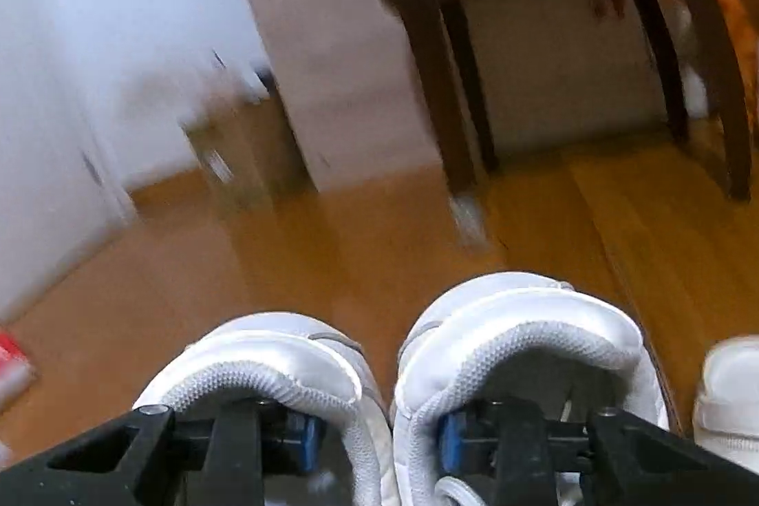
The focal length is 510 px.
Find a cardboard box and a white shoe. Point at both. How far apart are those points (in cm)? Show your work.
Cardboard box: at (246, 149), depth ≈ 115.3 cm
White shoe: at (758, 416), depth ≈ 20.2 cm
Gap in the image plane ≈ 60.9 cm
Depth gap = 115.3 − 20.2 = 95.1 cm
Total distance = √(gap in the image plane² + depth gap²) = √(60.9² + 95.1²) = 112.9 cm
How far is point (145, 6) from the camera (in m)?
1.32
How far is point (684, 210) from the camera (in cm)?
62.5
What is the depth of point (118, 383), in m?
0.65
